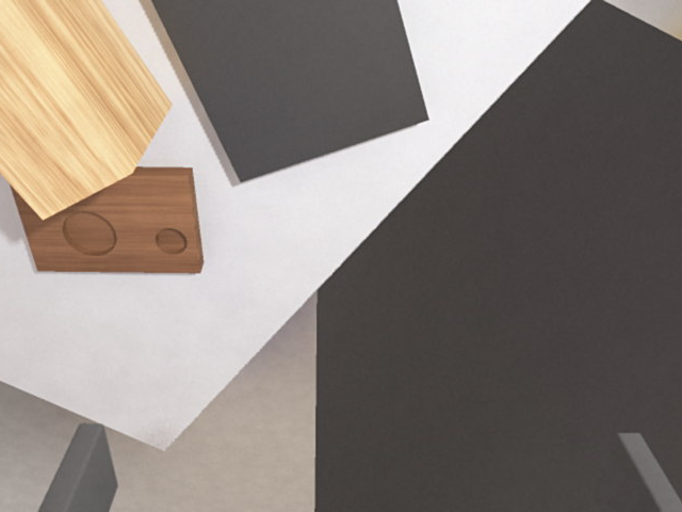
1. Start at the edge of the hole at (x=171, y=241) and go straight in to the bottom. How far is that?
Approximately 0.01 meters
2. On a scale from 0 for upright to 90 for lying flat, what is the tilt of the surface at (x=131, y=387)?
Approximately 90°
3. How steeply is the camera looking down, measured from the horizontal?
Approximately 55°
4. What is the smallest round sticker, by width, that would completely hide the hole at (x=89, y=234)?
Approximately 0.05 meters
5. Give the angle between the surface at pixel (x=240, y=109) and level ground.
Approximately 0°
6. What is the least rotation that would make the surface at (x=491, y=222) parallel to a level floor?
Approximately 90°
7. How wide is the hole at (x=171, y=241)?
Approximately 0.03 meters
